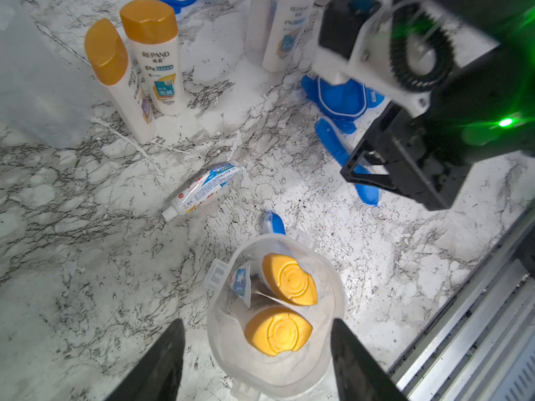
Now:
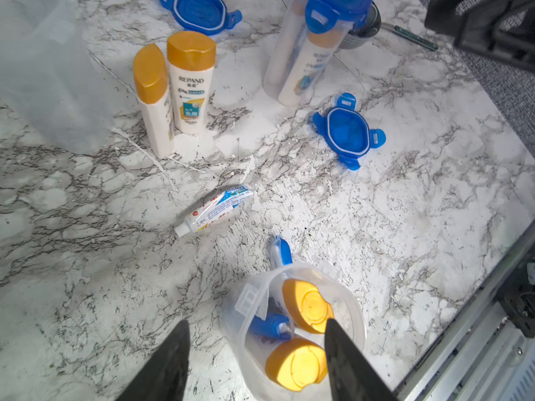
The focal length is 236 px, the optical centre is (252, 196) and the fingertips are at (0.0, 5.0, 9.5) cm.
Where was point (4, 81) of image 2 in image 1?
out of view
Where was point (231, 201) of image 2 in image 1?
[217, 180]
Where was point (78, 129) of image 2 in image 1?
[57, 123]
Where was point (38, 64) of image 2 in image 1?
out of view
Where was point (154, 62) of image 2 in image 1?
[106, 39]
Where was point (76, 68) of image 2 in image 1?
[35, 57]
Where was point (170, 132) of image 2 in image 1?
[146, 115]
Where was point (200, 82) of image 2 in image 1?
[165, 56]
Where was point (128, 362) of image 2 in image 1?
[129, 343]
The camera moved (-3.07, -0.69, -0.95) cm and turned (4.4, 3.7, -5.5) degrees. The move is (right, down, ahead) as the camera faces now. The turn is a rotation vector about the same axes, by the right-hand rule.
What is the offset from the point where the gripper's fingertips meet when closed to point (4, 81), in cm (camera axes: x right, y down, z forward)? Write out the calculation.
Same point in image 1: out of view, so can't triangulate
Estimated depth ≈ 15.8 cm
Right of the camera ≈ -16.7 cm
Down from the camera ≈ -7.3 cm
From the fingertips = (right, down, depth) - fingertips = (-16.7, -7.3, 15.8) - (0.0, 5.0, 9.5) = (-16.7, -12.3, 6.3) cm
If I closed now, would that point be between the fingertips? no
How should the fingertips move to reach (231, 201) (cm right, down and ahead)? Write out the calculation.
Same point in image 1: (217, 180)
Lens distortion: small
With the camera's turn undone = (217, 180) rotated by (-4.4, -3.7, 5.5) degrees = (202, 194)
Parallax in x = 202 - 231 = -29 px
Pixels from centre = 202 - 252 = -50 px
Depth = (focal length · move right - pixels from centre · move ahead) / parallax = (236 · (-3.07) - (-50) · (-0.95)) / (-29) = (-724.52 - 47.5) / (-29) = -772.02 / (-29) = 26.6 cm
Right of the camera = (x - centre x) · depth / focal length = (231 - 252) · 26.6 / 236 = -2.4 cm
Down from the camera = (y - centre y) · depth / focal length = (201 - 196) · 26.6 / 236 = 0.6 cm
From the fingertips = (right, down, depth) - fingertips = (-2.4, 0.6, 26.6) - (0.0, 5.0, 9.5) = (-2.4, -4.4, 17.1) cm
If I closed now, would that point be between the fingertips? no
